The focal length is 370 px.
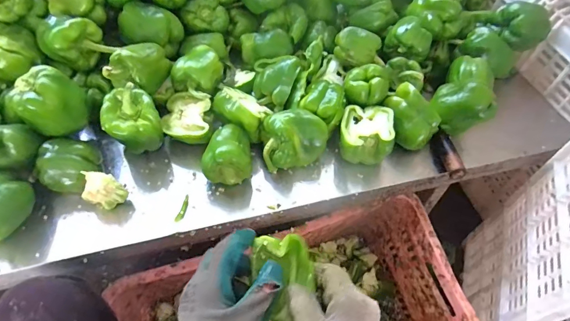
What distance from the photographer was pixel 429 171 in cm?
60.2

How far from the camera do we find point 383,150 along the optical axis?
570 millimetres

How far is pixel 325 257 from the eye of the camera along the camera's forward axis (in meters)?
0.81

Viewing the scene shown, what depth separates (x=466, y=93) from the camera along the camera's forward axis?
0.58 m

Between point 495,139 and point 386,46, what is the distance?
0.26 m

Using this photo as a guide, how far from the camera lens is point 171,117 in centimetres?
57.2

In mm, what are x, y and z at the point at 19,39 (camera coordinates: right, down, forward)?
(-392, -178, 549)

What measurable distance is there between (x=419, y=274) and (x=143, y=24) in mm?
622

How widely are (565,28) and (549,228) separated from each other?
372mm

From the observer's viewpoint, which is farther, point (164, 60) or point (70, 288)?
point (164, 60)

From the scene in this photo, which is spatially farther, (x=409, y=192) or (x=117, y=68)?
(x=409, y=192)

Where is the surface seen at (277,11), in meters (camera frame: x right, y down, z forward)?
(-0.013, -0.269, 0.670)

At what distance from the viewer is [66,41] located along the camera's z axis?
1.750ft

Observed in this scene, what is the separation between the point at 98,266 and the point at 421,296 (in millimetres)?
535

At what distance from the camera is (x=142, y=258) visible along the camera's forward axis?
0.53 meters

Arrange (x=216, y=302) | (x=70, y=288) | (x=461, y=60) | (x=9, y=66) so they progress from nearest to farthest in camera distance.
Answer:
(x=216, y=302) → (x=70, y=288) → (x=9, y=66) → (x=461, y=60)

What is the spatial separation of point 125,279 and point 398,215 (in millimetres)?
466

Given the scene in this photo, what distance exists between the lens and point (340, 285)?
0.35 m

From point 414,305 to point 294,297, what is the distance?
439 mm

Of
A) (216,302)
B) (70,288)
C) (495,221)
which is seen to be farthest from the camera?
(495,221)

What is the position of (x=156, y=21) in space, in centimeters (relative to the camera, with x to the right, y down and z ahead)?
(-20.3, -22.0, 58.8)

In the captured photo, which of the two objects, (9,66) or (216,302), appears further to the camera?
(9,66)

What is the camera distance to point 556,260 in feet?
1.81
